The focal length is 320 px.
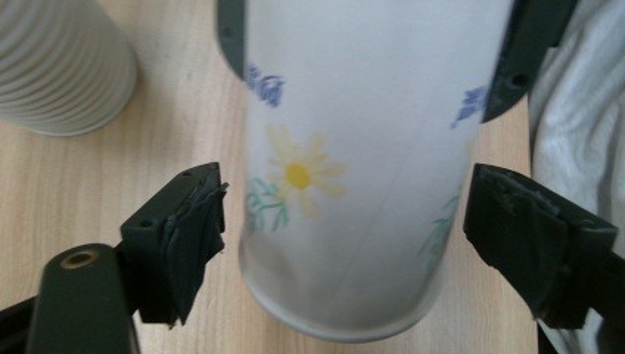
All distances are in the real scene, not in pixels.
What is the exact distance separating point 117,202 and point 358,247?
0.502 ft

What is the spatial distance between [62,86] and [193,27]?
3.14 inches

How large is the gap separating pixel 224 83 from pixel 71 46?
0.238 ft

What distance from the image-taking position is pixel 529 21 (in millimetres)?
68

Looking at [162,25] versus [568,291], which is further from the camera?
[162,25]

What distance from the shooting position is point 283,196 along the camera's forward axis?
7.2 cm

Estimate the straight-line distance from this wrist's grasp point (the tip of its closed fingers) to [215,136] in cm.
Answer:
9.5

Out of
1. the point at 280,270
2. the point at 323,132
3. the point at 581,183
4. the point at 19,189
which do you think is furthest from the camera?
the point at 581,183

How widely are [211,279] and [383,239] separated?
13.0 cm

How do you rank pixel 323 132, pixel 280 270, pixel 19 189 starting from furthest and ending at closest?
1. pixel 19 189
2. pixel 280 270
3. pixel 323 132

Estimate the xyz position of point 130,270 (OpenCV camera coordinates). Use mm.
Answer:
(-37, 19, 65)

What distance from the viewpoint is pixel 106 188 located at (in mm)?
168

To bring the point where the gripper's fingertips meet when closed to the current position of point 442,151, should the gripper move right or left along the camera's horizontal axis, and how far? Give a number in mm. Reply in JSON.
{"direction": "right", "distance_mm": 17}

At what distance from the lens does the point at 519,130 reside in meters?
0.198

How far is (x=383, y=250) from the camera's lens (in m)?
0.064

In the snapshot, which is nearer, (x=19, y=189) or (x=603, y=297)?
(x=603, y=297)

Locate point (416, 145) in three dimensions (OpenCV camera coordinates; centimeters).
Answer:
(2.1, -0.6, 6.5)

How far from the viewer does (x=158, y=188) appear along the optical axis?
171 mm

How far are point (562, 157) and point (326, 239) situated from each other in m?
0.195

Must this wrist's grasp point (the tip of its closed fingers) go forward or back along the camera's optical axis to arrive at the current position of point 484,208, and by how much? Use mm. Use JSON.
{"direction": "back", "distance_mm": 21}

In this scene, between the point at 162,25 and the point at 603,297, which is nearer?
the point at 603,297

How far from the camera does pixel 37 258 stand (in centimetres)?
16.0

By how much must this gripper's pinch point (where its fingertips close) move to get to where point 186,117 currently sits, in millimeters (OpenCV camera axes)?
(-80, -35, 66)

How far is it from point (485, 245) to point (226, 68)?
0.159 meters

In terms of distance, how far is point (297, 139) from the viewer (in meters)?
0.059

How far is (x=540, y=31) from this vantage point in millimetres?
69

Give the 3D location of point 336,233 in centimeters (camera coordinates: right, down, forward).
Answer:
(0.5, 1.1, 6.3)
